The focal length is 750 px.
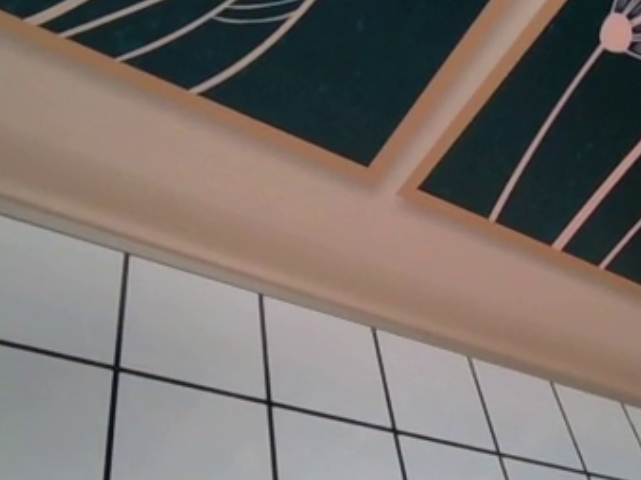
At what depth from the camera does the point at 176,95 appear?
0.485m

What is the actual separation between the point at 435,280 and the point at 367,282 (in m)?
0.058

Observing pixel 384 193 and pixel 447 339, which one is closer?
pixel 384 193

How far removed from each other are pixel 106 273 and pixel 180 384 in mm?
92

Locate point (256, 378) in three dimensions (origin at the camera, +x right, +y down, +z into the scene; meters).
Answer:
(-0.042, 0.092, 0.495)

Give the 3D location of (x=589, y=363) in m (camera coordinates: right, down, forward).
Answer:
(0.267, 0.123, 0.719)

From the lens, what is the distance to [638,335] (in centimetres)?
70.3

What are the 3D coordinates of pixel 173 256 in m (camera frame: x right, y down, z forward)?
(-0.103, 0.012, 0.541)

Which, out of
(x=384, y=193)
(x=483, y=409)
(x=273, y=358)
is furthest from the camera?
(x=483, y=409)

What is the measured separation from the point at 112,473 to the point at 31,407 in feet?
0.181

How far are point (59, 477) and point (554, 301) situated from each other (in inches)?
17.45

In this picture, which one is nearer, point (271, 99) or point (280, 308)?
point (271, 99)

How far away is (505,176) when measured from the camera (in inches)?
21.83

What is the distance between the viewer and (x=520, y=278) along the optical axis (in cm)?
63.1

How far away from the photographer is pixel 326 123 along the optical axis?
0.509 metres

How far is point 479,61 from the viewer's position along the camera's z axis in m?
0.490

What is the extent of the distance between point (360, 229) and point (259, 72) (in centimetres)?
15.1

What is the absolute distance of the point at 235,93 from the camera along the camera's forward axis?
488 millimetres

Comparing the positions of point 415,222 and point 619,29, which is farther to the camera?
point 415,222

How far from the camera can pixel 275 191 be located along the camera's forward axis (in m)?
0.541

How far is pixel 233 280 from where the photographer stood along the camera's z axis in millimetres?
554

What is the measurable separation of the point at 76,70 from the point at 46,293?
0.442 feet

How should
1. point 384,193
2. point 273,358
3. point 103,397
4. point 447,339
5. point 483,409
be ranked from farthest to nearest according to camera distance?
point 447,339, point 483,409, point 384,193, point 273,358, point 103,397
